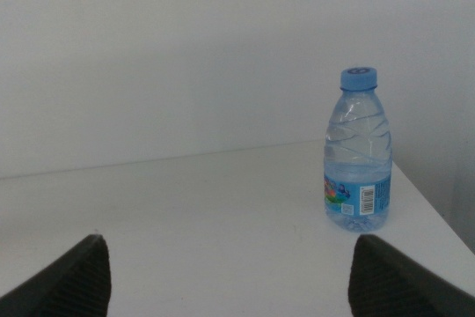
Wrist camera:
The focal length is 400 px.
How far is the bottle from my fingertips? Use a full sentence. Right now, the bottle is 297 millimeters from the gripper tips.
